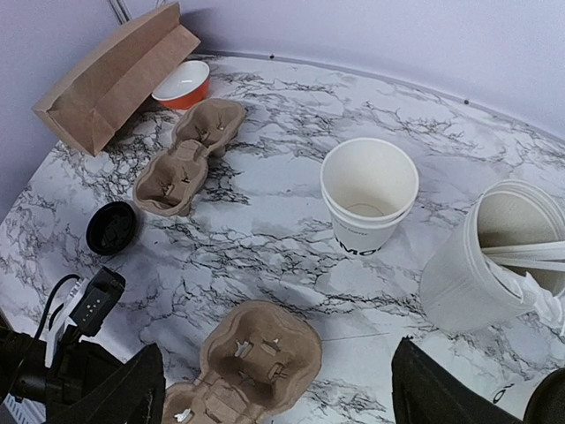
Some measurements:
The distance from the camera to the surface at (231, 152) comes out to 47 cm.
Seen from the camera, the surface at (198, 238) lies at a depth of 40 cm.
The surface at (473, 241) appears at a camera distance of 19 cm.
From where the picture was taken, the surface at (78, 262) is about 41 cm away.
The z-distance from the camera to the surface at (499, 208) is 23 cm.
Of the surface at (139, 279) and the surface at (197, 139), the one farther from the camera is the surface at (197, 139).
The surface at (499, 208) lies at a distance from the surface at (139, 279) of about 43 cm.
